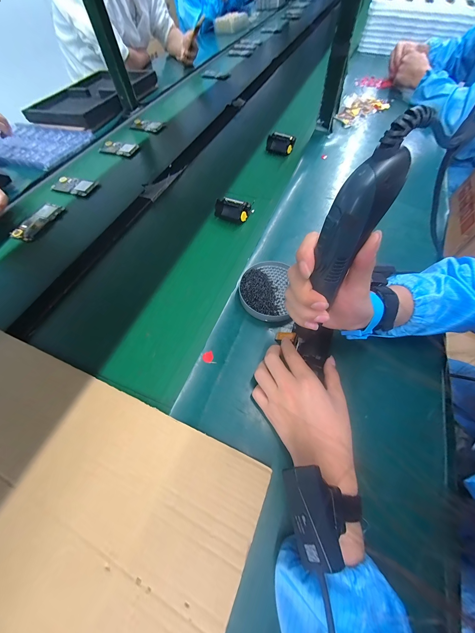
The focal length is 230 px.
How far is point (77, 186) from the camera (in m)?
0.613
